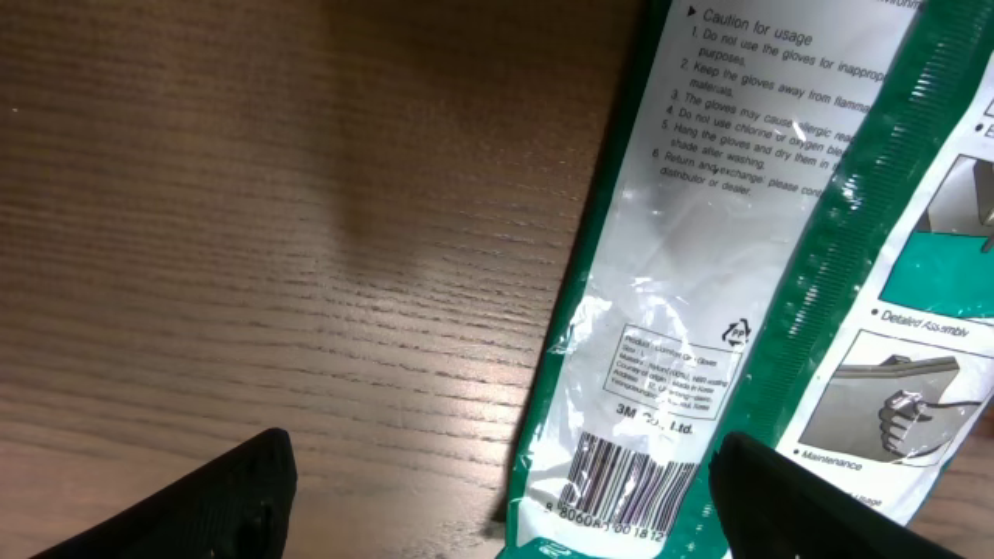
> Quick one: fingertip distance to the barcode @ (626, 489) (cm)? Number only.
7.5
